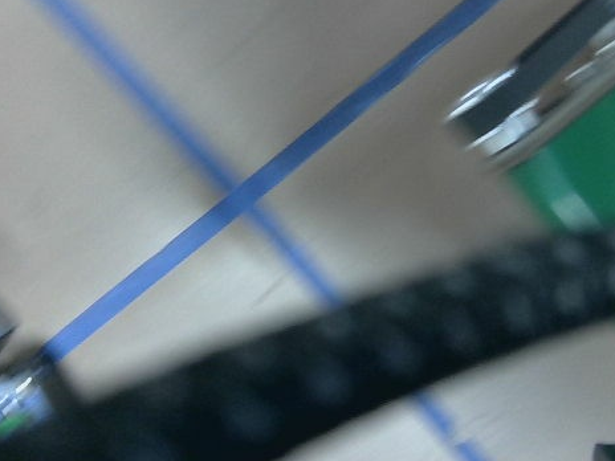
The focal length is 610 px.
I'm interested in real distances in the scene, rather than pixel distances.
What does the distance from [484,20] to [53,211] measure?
207 millimetres

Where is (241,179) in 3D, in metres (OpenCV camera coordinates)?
(-0.029, -0.023, 0.277)

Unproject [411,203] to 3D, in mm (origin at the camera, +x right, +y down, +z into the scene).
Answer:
(48, -12, 278)

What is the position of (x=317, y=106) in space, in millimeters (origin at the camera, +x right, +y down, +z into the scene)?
(5, -55, 272)

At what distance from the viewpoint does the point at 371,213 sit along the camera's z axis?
0.28 meters

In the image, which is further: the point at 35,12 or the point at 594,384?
the point at 594,384

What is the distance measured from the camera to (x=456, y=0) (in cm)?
26.5

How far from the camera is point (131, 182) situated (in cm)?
27.8

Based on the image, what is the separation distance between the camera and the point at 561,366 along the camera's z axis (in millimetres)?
291

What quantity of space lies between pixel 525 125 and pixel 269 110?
0.373 ft

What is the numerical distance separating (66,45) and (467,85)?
0.17m

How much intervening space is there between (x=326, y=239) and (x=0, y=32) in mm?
162

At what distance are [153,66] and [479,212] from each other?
0.517ft

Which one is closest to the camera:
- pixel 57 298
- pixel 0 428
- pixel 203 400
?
pixel 203 400

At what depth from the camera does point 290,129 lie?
27.4cm

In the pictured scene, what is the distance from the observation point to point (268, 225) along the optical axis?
11.04 inches

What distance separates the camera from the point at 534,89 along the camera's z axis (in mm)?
206

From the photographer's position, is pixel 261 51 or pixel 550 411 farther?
pixel 550 411

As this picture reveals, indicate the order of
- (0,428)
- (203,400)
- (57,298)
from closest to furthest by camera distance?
(203,400)
(0,428)
(57,298)

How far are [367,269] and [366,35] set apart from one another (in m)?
0.10

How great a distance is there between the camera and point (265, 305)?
0.940ft

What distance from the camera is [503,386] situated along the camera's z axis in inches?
11.54
